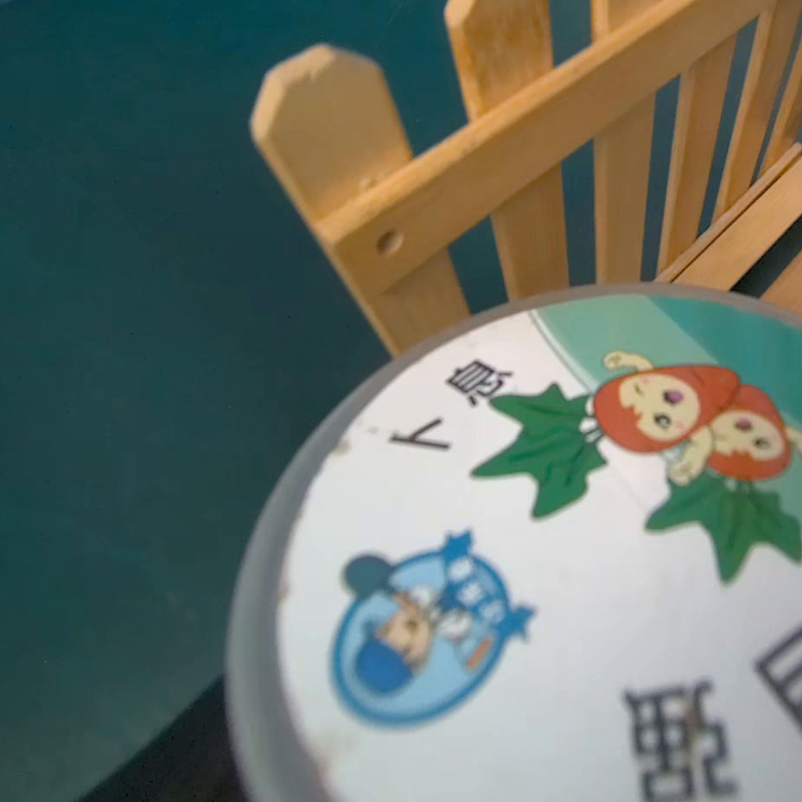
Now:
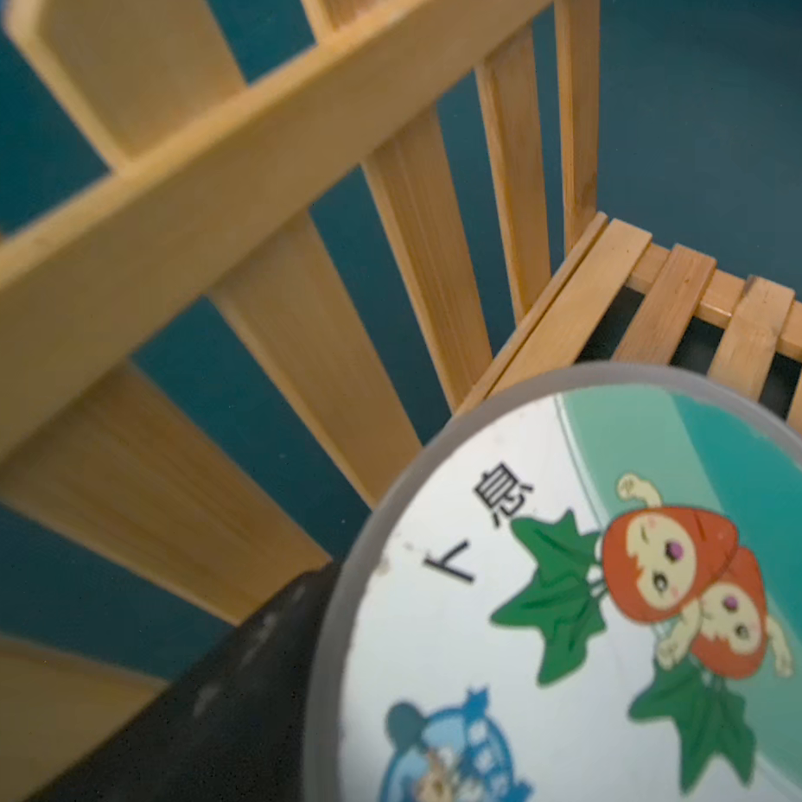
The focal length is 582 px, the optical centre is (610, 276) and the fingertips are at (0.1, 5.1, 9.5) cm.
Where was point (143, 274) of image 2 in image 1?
[594, 110]
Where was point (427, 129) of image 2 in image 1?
[726, 50]
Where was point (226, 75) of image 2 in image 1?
out of view
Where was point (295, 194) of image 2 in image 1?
[657, 79]
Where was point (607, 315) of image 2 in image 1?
[788, 231]
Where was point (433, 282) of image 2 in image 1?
[689, 165]
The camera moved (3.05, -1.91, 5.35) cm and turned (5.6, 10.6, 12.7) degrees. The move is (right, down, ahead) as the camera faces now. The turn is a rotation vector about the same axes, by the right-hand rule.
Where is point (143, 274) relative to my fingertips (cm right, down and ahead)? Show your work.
Match in image 1: (594, 110)
Lens distortion: small
With the camera's turn undone = (594, 110) rotated by (-5.6, -10.6, -12.7) degrees = (456, 186)
Disparity in x = 456 - 143 = 313 px
Pixels from centre = 456 - 610 = -154 px
Depth = (focal length * move right - pixels from centre * move ahead) / disparity = (582 * 3.05 - (-154) * 5.35) / 313 = (1775.1 - (-823.9)) / 313 = 2599 / 313 = 8.3 cm
Right of the camera = (x - centre x) * depth / focal length = (143 - 610) * 8.3 / 582 = -6.7 cm
Down from the camera = (y - centre y) * depth / focal length = (274 - 276) * 8.3 / 582 = 0.0 cm
Offset = (right, down, depth) - fingertips = (-6.7, 0.0, 8.3) - (0.1, 5.1, 9.5) = (-6.8, -5.1, -1.2) cm
Is that point where the fingertips would close? no
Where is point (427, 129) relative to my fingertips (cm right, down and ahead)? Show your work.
Match in image 1: (726, 50)
Lens distortion: small
With the camera's turn undone = (726, 50) rotated by (-5.6, -10.6, -12.7) degrees = (572, 108)
Disparity in x = 572 - 427 = 145 px
Pixels from centre = 572 - 610 = -38 px
Depth = (focal length * move right - pixels from centre * move ahead) / disparity = (582 * 3.05 - (-38) * 5.35) / 145 = (1775.1 - (-203.3)) / 145 = 1978.4 / 145 = 13.6 cm
Right of the camera: about -4.3 cm
Down from the camera: about -3.2 cm
Offset = (right, down, depth) - fingertips = (-4.3, -3.2, 13.6) - (0.1, 5.1, 9.5) = (-4.4, -8.3, 4.1) cm
Is that point where the fingertips would close? no
